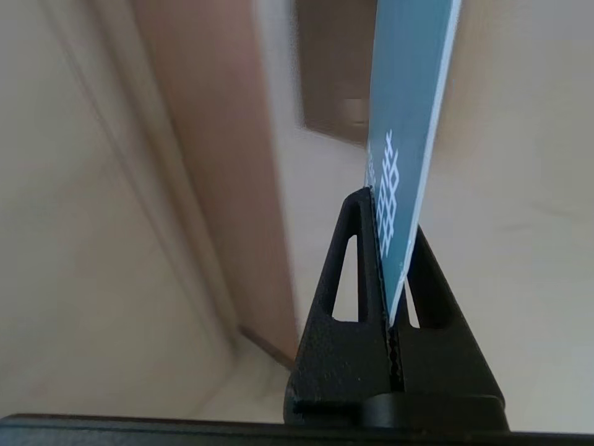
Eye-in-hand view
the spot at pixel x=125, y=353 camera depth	27.0 inches
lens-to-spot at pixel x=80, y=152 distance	19.4 inches
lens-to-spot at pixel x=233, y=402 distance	37.2 inches
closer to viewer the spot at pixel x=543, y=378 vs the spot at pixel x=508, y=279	The spot at pixel x=508, y=279
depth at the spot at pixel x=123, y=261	24.0 inches
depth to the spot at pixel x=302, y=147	10.1 inches
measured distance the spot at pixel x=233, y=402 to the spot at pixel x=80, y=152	27.0 inches
